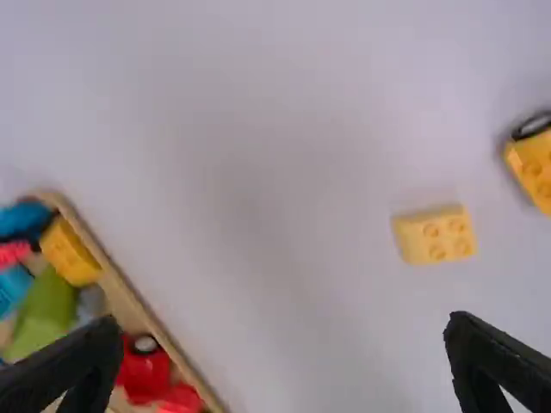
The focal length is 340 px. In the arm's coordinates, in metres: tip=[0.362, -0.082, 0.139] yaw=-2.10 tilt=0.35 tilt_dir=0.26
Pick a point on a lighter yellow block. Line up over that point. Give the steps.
Lighter yellow block: at (435, 236)
Spot straight below the gripper: (339, 209)
Gap right in the image ≈ 0.066 m
Gap up in the image ≈ -0.014 m
Image right, in the arm's axes = (cos(yaw), sin(yaw)) = (cos(-2.10), sin(-2.10)) = (-0.505, -0.863)
Image up, in the arm's axes = (-sin(yaw), cos(yaw)) = (0.863, -0.505)
Move = gap right · image right + gap up · image up = 0.066 · (-0.505, -0.863) + (-0.014) · (0.863, -0.505) = (-0.045, -0.050) m
New position = tip + move = (0.362, -0.082) + (-0.045, -0.050) = (0.317, -0.132) m
Distance to move = √((-0.045)² + (-0.050)²) = 0.067 m
Lined up before the move (within 0.02 m)? 0.067 ≥ 0.02, so no
